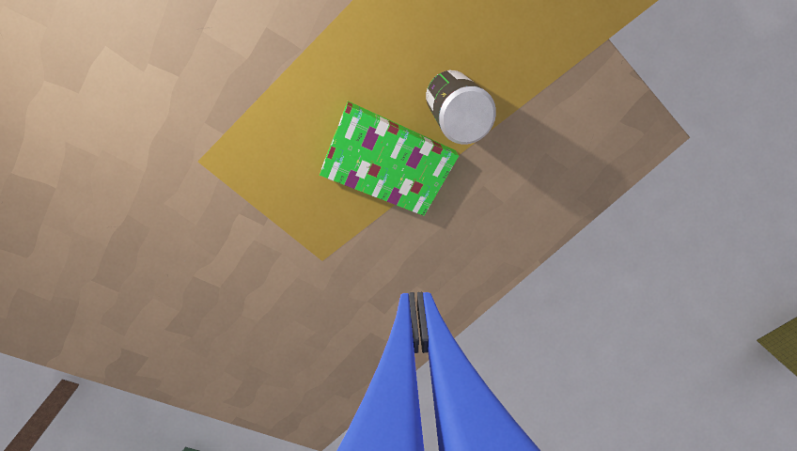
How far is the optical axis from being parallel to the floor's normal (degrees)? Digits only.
32
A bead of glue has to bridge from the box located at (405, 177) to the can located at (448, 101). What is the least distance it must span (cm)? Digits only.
3.5
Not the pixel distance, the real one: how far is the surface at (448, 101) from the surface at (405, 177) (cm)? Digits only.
16.6
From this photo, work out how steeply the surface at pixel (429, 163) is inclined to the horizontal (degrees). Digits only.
0
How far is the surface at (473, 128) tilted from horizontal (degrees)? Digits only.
0
